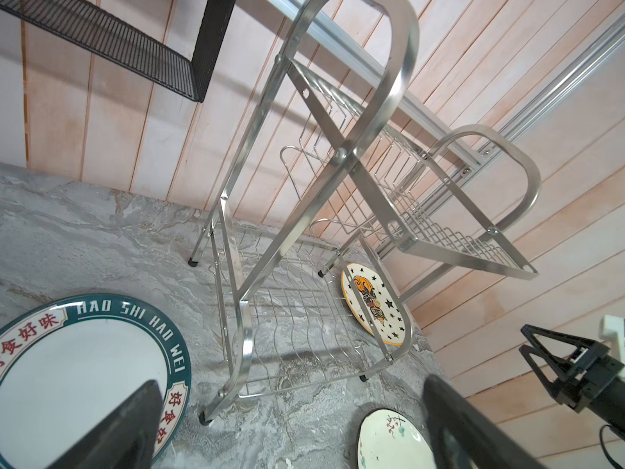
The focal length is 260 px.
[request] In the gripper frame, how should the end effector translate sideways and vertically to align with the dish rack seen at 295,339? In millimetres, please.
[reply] right: 5 millimetres, then down: 274 millimetres
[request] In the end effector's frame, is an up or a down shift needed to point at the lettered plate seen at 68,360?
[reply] down
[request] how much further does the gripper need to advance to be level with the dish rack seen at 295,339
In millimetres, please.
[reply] approximately 283 millimetres
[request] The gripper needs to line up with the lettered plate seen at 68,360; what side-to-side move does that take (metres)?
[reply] left: 0.243 metres
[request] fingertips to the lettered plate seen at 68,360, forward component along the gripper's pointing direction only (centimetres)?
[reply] approximately 13.7 centimetres
